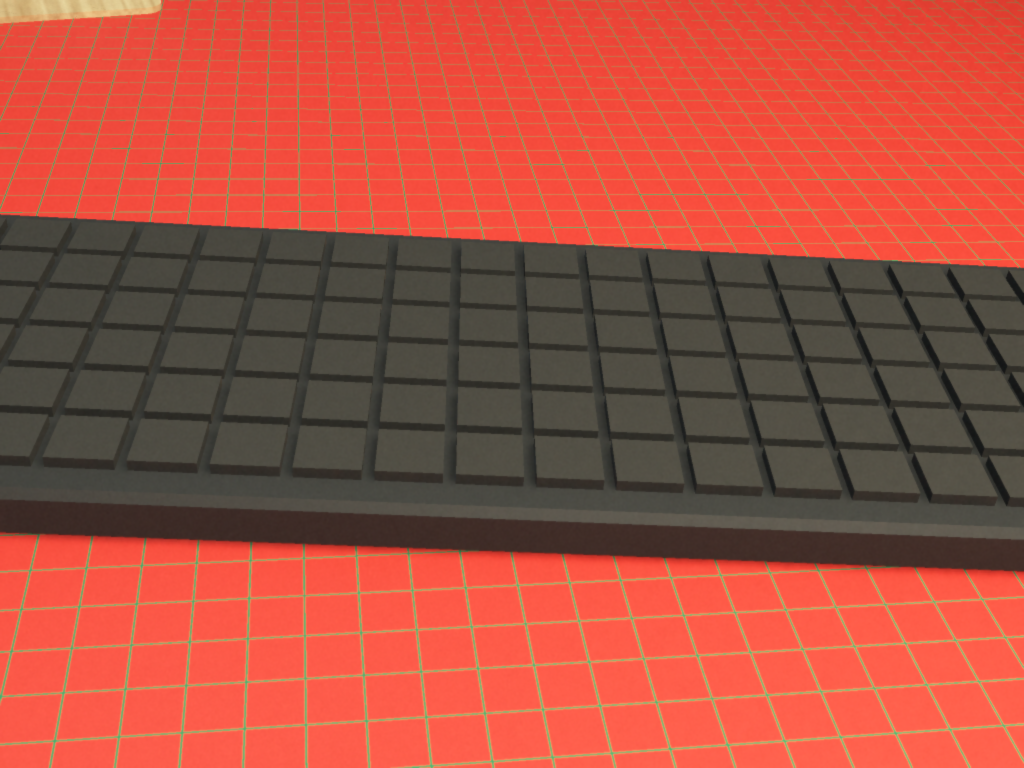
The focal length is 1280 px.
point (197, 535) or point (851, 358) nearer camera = Point (197, 535).
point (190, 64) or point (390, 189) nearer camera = Point (390, 189).
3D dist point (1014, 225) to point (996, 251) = 2.4 cm.
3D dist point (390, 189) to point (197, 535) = 18.9 cm.
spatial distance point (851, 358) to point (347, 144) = 21.6 cm.
